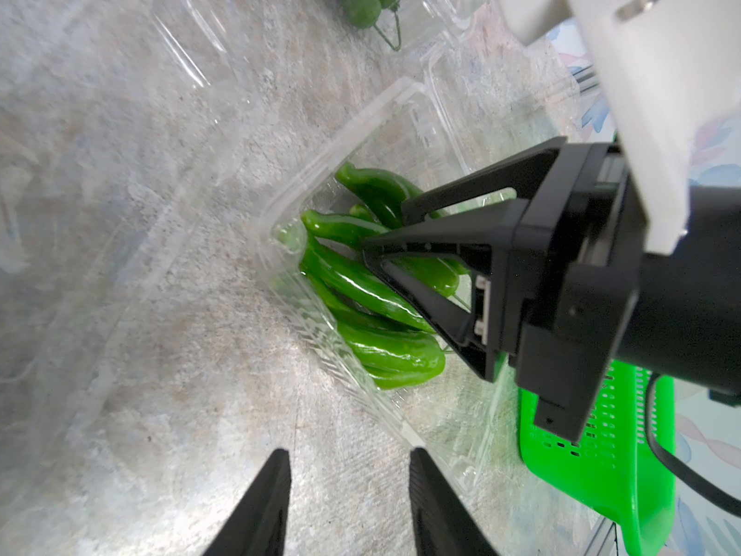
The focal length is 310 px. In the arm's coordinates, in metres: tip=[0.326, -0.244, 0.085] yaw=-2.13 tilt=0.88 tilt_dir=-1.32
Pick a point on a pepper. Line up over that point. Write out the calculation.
Pepper: at (343, 273)
Where the gripper would land: (255, 410)
Offset right in the picture ≈ 0.033 m
Offset up in the picture ≈ 0.062 m
Picture right, in the arm's axes = (cos(yaw), sin(yaw)) = (cos(-2.13), sin(-2.13)) = (-0.531, -0.848)
Picture up, in the arm's axes = (-sin(yaw), cos(yaw)) = (0.848, -0.531)
Move = offset right * picture right + offset up * picture up = 0.033 * (-0.531, -0.848) + 0.062 * (0.848, -0.531) = (0.035, -0.061) m
Goal = tip + move = (0.326, -0.244) + (0.035, -0.061) = (0.361, -0.305) m
Distance to move = sqrt(0.035^2 + (-0.061)^2) = 0.070 m
Lined up to begin with (within 0.02 m)? 0.070 >= 0.02, so no
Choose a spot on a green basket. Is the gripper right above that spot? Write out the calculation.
Green basket: at (609, 471)
Where the gripper would land: (255, 410)
Offset right in the picture ≈ 0.258 m
Offset up in the picture ≈ -0.071 m
Picture right, in the arm's axes = (cos(yaw), sin(yaw)) = (cos(-2.13), sin(-2.13)) = (-0.531, -0.848)
Picture up, in the arm's axes = (-sin(yaw), cos(yaw)) = (0.848, -0.531)
Move = offset right * picture right + offset up * picture up = 0.258 * (-0.531, -0.848) + (-0.071) * (0.848, -0.531) = (-0.197, -0.181) m
Goal = tip + move = (0.326, -0.244) + (-0.197, -0.181) = (0.129, -0.425) m
Distance to move = sqrt((-0.197)^2 + (-0.181)^2) = 0.268 m
Lined up (within 0.02 m)? 0.268 >= 0.02, so no
